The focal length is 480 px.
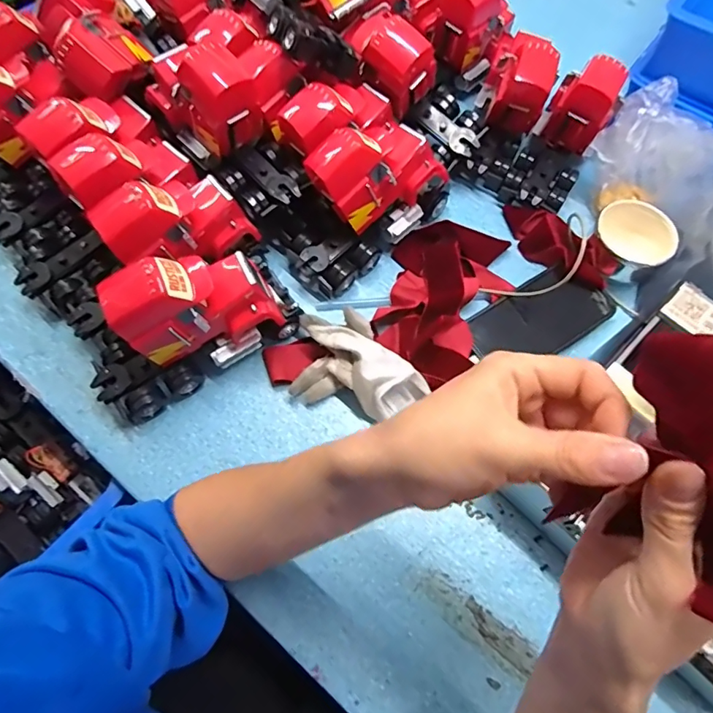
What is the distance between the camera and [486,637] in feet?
1.275

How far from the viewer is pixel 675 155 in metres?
0.511

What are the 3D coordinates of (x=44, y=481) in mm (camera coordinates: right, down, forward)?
(-332, 133, 511)

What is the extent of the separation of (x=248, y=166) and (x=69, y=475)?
0.375 metres

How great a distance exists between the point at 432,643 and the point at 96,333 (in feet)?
1.318

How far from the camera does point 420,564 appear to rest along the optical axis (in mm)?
409

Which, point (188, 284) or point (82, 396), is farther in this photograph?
point (82, 396)

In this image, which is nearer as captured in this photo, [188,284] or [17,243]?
[188,284]

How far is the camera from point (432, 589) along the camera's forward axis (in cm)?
40.1

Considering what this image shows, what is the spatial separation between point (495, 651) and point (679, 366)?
314 mm

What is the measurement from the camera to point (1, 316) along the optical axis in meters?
0.472

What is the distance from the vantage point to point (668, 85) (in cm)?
51.3

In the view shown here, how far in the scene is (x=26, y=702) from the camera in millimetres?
198

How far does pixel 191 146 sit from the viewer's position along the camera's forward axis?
50.4 centimetres

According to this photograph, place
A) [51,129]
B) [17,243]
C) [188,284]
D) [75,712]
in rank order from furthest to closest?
[17,243] → [51,129] → [188,284] → [75,712]

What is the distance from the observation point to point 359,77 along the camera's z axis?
0.518 meters

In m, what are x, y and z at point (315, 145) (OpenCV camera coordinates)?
(-0.039, -0.204, 0.462)

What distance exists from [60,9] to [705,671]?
2.533 feet

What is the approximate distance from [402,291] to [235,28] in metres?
0.329

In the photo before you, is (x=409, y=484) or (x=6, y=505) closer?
(x=409, y=484)

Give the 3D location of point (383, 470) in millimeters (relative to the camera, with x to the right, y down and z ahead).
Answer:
(13, 53, 222)

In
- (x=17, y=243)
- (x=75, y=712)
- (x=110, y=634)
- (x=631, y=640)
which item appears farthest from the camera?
(x=17, y=243)

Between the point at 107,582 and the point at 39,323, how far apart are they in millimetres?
322
